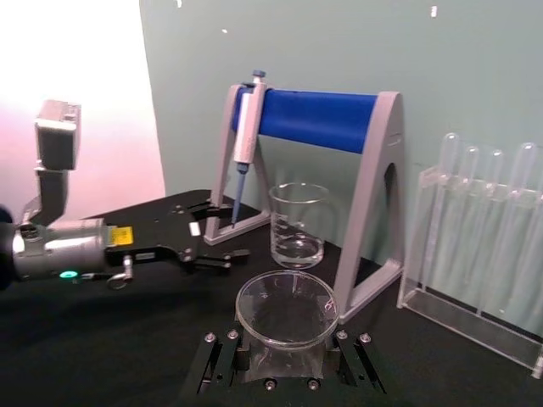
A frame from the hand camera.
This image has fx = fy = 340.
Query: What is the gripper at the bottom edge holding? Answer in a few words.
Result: A clear, empty beaker
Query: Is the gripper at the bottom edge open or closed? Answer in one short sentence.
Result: It is closed around an object.
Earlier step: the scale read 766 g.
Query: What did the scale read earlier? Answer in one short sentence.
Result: The scale read 766 g.
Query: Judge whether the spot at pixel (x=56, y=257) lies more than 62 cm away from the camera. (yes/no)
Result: no
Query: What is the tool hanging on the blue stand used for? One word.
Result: Pipetting
